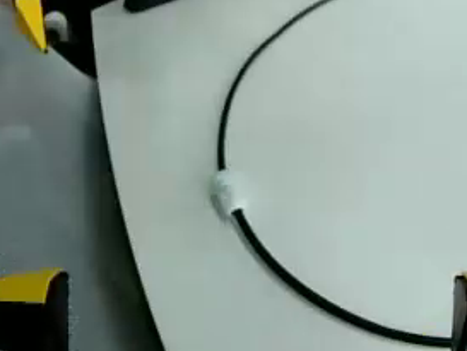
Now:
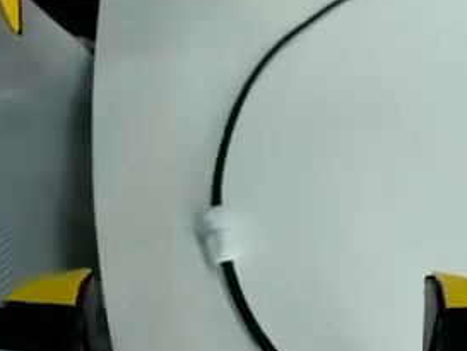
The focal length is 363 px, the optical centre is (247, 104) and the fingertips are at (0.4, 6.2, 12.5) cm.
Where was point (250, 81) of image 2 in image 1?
[234, 87]
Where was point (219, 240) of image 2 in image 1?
[229, 194]
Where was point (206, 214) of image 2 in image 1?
[215, 177]
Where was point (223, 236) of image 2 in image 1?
[232, 190]
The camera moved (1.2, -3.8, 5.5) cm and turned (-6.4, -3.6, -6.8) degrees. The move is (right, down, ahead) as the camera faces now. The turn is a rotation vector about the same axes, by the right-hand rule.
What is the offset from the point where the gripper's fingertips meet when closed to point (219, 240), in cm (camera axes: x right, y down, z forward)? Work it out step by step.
In image 1: (229, 194)
Lens distortion: small
Without the rotation = (229, 194) rotated by (6.4, 3.6, 6.8) degrees = (244, 151)
Shift in y = 151 - 240 = -89 px
Pixels from centre = 151 - 104 = 47 px
Depth = (focal length * move down - pixels from centre * move ahead) / shift = (363 * (-3.8) - 47 * 5.5) / (-89) = (-1379.4 - 258.5) / (-89) = -1637.9 / (-89) = 18.4 cm
Right of the camera ~ -1.5 cm
Down from the camera ~ 7.3 cm
Offset = (right, down, depth) - fingertips = (-1.5, 7.3, 18.4) - (0.4, 6.2, 12.5) = (-1.9, 1.1, 5.9) cm
Would closing now pinch that exact spot? no
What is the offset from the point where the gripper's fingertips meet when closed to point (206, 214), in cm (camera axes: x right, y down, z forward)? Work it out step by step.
In image 1: (215, 177)
Lens distortion: small
Without the rotation = (215, 177) rotated by (6.4, 3.6, 6.8) degrees = (232, 133)
Shift in y = 133 - 214 = -81 px
Pixels from centre = 133 - 104 = 29 px
Depth = (focal length * move down - pixels from centre * move ahead) / shift = (363 * (-3.8) - 29 * 5.5) / (-81) = (-1379.4 - 159.5) / (-81) = -1538.9 / (-81) = 19.0 cm
Right of the camera ~ -2.2 cm
Down from the camera ~ 6.0 cm
Offset = (right, down, depth) - fingertips = (-2.2, 6.0, 19.0) - (0.4, 6.2, 12.5) = (-2.6, -0.2, 6.5) cm
Would closing now pinch that exact spot? no
